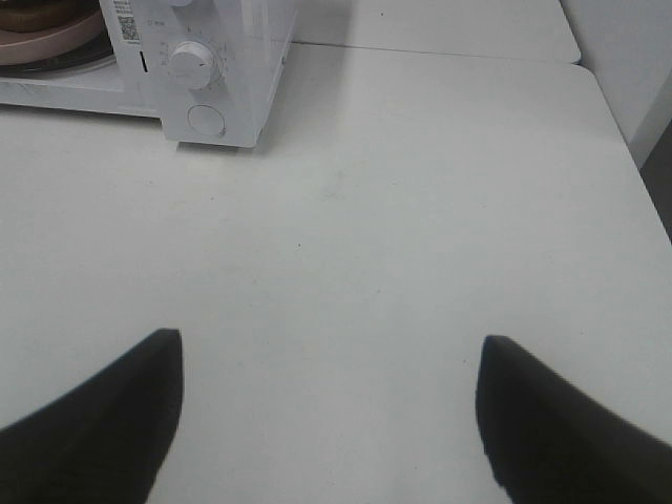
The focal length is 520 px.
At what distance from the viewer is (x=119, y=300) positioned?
1.351 ft

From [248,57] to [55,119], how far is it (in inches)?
9.86

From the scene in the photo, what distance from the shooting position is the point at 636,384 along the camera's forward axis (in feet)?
1.23

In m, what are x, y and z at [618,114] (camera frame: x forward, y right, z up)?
(0.599, 0.319, 0.133)

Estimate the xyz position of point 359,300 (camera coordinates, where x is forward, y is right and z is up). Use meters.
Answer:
(0.416, 0.018, -0.054)

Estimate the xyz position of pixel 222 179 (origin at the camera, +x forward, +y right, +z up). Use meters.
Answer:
(0.513, -0.112, 0.053)

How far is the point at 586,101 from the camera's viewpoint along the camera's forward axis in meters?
0.62

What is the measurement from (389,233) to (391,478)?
207 millimetres

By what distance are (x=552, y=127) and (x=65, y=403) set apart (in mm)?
591

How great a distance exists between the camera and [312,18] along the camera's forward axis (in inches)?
28.90

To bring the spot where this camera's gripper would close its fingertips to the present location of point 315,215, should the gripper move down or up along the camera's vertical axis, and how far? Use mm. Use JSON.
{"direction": "up", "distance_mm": 47}

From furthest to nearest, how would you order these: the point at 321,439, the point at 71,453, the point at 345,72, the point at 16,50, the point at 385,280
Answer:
the point at 345,72
the point at 16,50
the point at 385,280
the point at 321,439
the point at 71,453

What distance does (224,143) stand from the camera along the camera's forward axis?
524mm

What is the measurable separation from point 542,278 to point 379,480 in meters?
0.22

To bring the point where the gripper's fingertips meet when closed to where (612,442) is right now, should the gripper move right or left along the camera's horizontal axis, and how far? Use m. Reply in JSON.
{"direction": "right", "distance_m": 0.041}

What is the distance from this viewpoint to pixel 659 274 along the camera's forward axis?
447 millimetres

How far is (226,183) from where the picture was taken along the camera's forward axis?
0.51 metres

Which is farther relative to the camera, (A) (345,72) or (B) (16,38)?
(A) (345,72)

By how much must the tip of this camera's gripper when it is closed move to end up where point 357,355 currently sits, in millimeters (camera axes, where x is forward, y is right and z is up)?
(263, 15, -58)

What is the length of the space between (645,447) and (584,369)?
33.8 cm

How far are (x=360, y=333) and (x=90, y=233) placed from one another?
0.25 metres

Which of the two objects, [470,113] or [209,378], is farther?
[470,113]

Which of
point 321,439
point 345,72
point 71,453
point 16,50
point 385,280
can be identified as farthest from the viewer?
point 345,72

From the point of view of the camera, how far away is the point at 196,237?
18.02 inches

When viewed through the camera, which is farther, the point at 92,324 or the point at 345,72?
the point at 345,72

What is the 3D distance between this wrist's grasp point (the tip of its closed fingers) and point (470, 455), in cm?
25.7

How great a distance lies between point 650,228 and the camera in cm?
48.3
